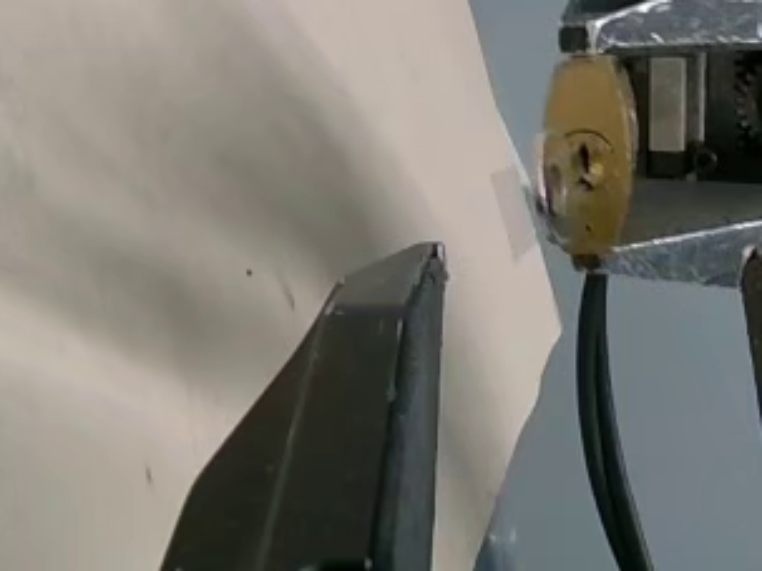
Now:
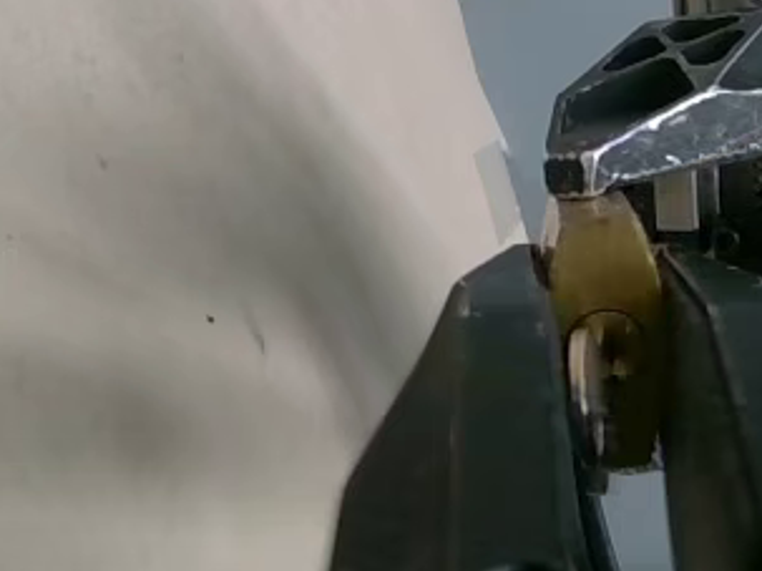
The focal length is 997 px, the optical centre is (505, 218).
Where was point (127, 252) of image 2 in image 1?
[183, 206]
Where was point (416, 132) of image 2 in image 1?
[434, 146]
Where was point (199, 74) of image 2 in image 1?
[242, 72]
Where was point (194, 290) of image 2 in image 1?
[237, 246]
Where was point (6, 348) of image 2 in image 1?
[93, 261]
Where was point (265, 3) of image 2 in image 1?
[298, 19]
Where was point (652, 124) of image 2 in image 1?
moved
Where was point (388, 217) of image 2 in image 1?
[407, 216]
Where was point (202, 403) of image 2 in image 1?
[242, 337]
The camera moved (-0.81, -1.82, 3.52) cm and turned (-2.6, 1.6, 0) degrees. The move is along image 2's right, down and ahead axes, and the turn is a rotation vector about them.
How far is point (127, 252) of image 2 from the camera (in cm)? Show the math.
Same point in image 1: (183, 206)
Lens distortion: small
Without the rotation = (183, 206) rotated by (2.6, -1.6, 0) degrees = (151, 160)
Parallax in y = 160 − 252 = -92 px
Pixels from centre = 160 − 218 = -58 px
Depth = (focal length × move down − pixels from centre × move ahead) ÷ parallax = (997 × (-1.82) − (-58) × 3.52) ÷ (-92) = (-1814.54 − (-204.16)) ÷ (-92) = -1610.38 ÷ (-92) = 17.5 cm
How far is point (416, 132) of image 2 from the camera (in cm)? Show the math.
Same point in image 1: (434, 146)
Lens distortion: small
Without the rotation = (434, 146) rotated by (2.6, -1.6, 0) degrees = (406, 100)
Parallax in y = 100 − 132 = -32 px
Pixels from centre = 100 − 218 = -118 px
Depth = (focal length × move down − pixels from centre × move ahead) ÷ parallax = (997 × (-1.82) − (-118) × 3.52) ÷ (-32) = (-1814.54 − (-415.36)) ÷ (-32) = -1399.18 ÷ (-32) = 43.7 cm
